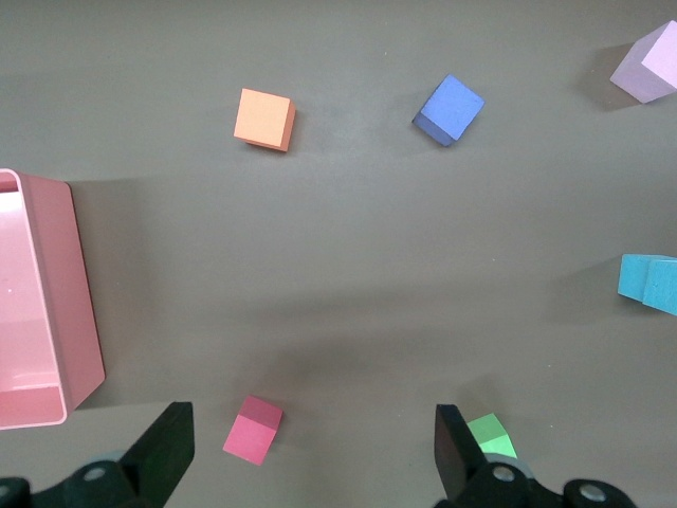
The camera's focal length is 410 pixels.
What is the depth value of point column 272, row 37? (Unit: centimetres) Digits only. 55
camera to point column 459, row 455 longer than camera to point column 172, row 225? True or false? false
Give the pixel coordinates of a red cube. column 253, row 429
